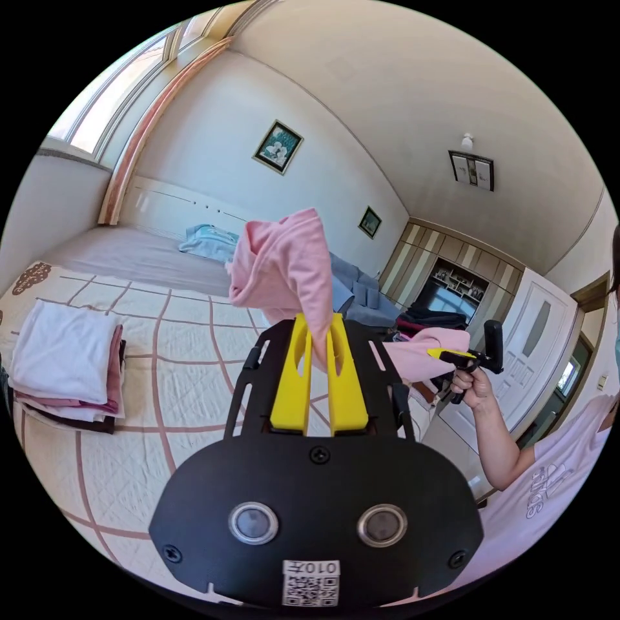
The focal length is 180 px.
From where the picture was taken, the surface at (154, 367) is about 15.3 in away.
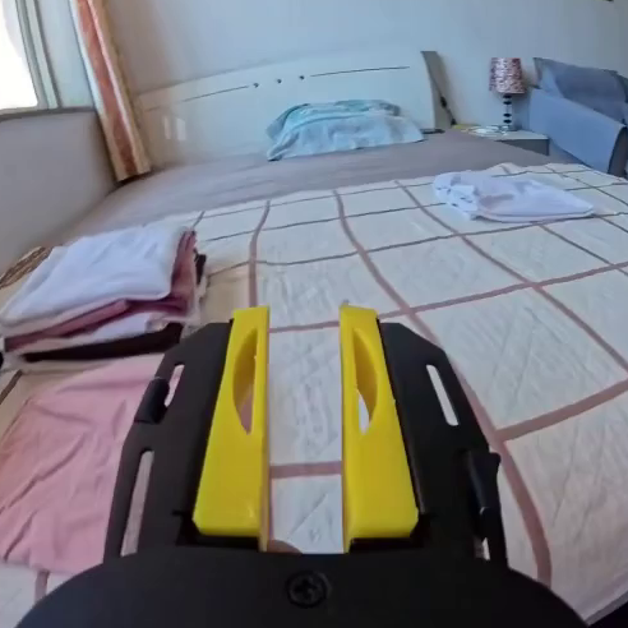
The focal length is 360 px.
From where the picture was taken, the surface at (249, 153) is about 93.4 in away.
